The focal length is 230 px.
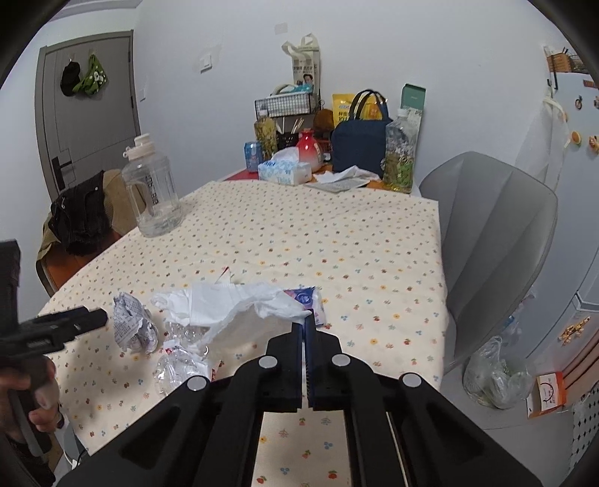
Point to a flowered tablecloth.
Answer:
[337,240]

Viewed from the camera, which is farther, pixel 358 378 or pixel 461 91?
pixel 461 91

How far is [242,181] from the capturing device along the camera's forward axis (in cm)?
68.0

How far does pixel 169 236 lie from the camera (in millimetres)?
443

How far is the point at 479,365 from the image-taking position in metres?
0.66

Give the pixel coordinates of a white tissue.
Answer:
[238, 308]

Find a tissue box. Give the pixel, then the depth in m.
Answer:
(285, 171), 0.597 m

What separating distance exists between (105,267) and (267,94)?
100.4 centimetres

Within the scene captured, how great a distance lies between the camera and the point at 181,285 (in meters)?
0.31

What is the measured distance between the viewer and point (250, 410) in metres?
0.06

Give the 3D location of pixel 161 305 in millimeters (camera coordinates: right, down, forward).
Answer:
(-140, 49, 201)

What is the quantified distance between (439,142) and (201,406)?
1.07 metres

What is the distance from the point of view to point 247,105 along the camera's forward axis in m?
0.96

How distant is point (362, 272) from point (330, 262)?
0.05m

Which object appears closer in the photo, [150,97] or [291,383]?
[291,383]

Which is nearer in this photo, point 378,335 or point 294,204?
point 378,335

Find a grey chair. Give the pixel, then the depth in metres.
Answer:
(494, 232), 0.439 metres

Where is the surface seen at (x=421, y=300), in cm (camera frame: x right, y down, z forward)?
(15.7, 5.6, 26.2)

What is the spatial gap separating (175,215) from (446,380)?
1.19 meters

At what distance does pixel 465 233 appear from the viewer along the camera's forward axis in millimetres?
541

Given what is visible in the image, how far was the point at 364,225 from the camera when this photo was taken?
421 millimetres
